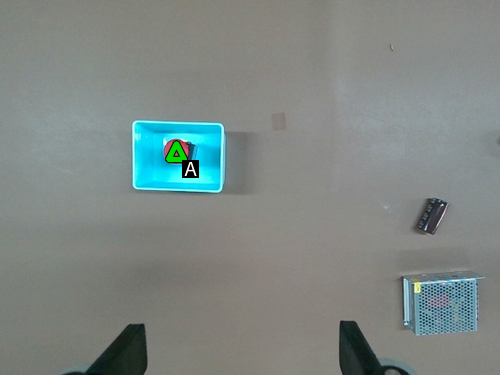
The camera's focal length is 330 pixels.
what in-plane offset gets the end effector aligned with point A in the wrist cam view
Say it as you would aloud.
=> Left by five inches, up by five inches
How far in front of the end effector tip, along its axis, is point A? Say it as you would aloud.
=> Fourteen inches
